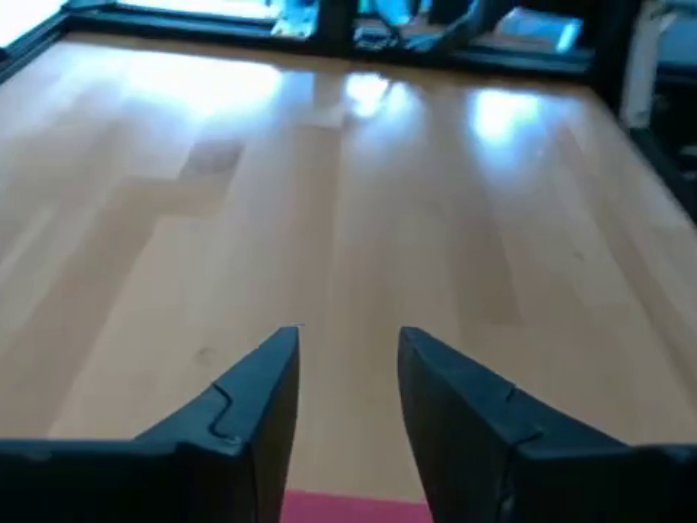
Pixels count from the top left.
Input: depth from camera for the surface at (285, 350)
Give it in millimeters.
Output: ~90 mm.
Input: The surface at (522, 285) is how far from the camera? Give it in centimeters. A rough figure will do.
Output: ~37 cm.
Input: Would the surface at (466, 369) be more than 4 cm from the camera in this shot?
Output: Yes.
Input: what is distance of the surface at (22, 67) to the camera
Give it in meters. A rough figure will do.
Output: ~0.52 m.
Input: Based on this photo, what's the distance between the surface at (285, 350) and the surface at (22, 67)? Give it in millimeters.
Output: ~616 mm.
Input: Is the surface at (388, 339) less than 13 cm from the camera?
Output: No.
